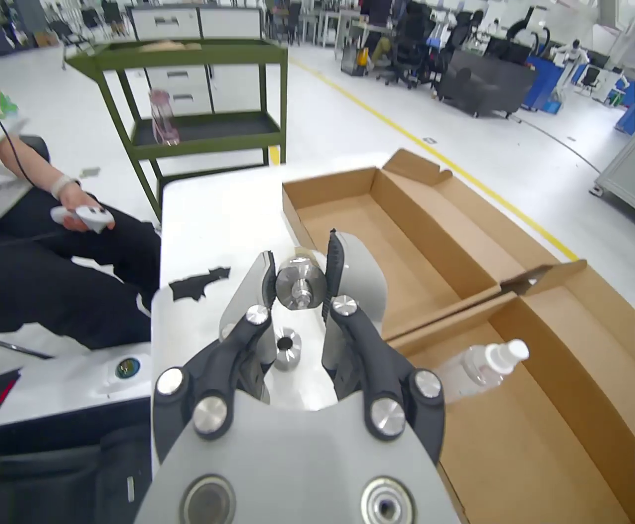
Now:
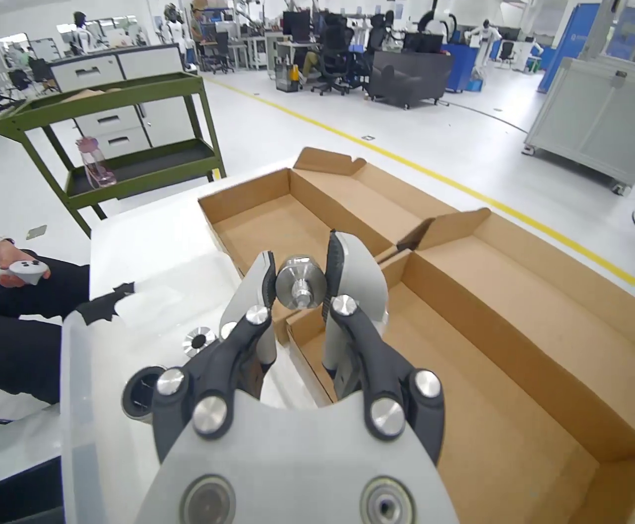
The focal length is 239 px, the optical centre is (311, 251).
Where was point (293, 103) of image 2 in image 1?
[356, 88]
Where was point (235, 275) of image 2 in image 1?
hidden
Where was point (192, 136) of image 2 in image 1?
[258, 107]
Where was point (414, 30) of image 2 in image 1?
[502, 35]
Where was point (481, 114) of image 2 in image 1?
[553, 139]
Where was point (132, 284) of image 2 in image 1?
[228, 269]
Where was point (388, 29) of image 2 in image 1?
[473, 28]
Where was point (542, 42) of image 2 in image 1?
[629, 77]
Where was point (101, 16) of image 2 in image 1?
out of view
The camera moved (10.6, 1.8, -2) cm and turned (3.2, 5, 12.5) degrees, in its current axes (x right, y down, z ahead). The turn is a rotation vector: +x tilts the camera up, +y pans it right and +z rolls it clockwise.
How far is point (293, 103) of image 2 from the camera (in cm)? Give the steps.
In image 1: (356, 88)
Lens distortion: small
Corrected for the turn = (356, 88) rotated by (-3.2, -5, -12.5) degrees = (300, 104)
Disparity in x = 300 - 293 = 7 px, too small to triangulate
Depth by eye: about 337.4 cm
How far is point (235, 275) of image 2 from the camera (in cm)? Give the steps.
In image 1: hidden, so can't triangulate
Depth by eye: about 29.0 cm
